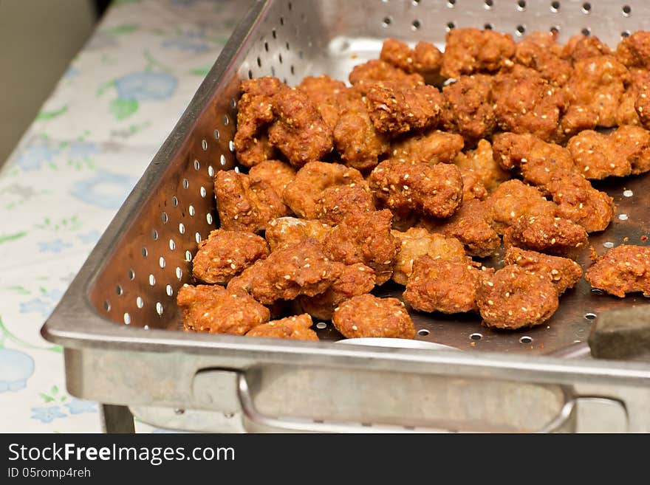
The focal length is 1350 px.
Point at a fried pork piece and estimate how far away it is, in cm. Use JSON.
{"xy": [289, 273], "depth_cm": 58.1}
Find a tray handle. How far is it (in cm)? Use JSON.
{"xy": [313, 425], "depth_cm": 51.5}
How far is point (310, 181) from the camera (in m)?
0.650
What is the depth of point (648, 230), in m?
0.652
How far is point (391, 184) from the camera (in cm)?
63.3
